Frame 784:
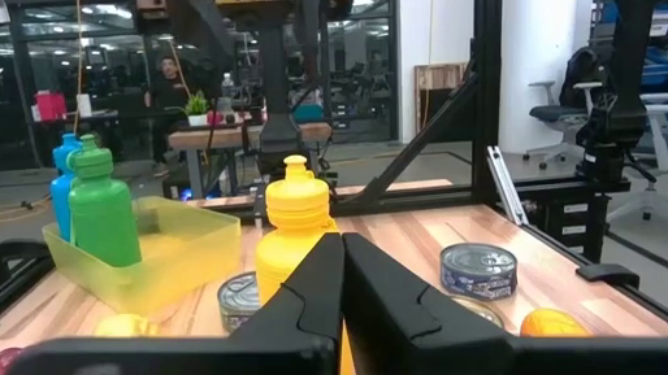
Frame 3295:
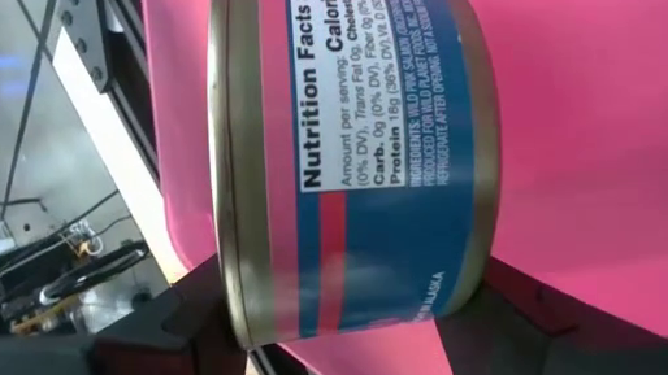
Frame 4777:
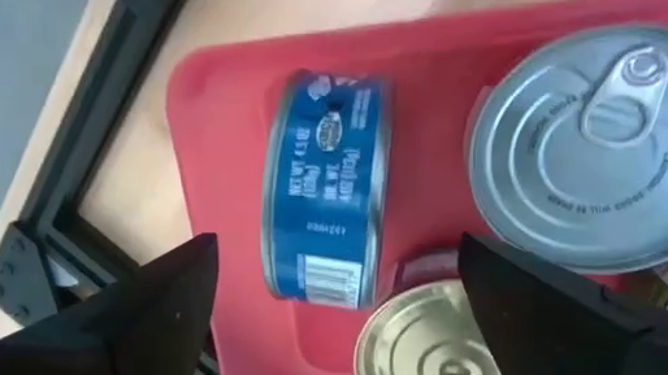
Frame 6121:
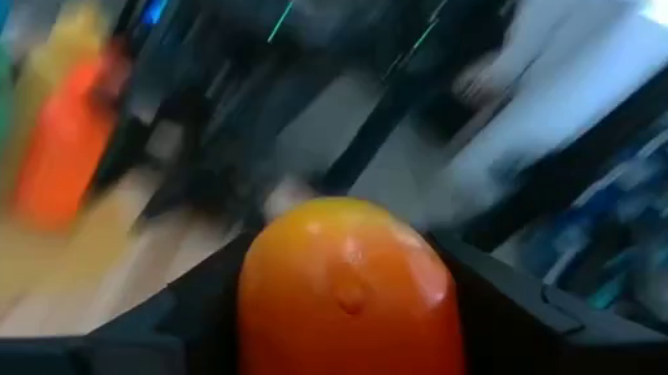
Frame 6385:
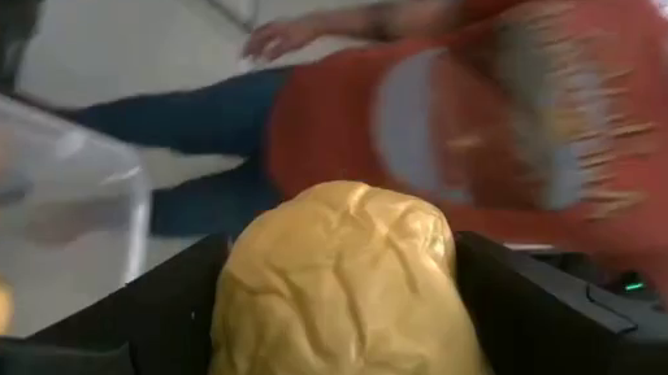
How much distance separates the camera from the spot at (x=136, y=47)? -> 1.33 m
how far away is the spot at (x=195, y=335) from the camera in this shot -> 0.08 m
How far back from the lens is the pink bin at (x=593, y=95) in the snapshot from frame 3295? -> 0.12 m
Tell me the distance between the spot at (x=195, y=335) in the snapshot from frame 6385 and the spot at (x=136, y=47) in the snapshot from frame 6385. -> 1.48 m
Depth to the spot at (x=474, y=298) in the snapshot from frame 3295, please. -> 0.08 m
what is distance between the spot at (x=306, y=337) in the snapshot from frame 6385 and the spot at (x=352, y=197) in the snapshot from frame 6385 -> 0.03 m
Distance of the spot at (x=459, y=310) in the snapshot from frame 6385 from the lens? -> 0.09 m
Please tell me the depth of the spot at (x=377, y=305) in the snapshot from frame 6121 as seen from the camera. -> 0.08 m
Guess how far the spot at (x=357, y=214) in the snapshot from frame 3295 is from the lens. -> 0.07 m
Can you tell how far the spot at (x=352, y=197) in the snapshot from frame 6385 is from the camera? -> 0.10 m
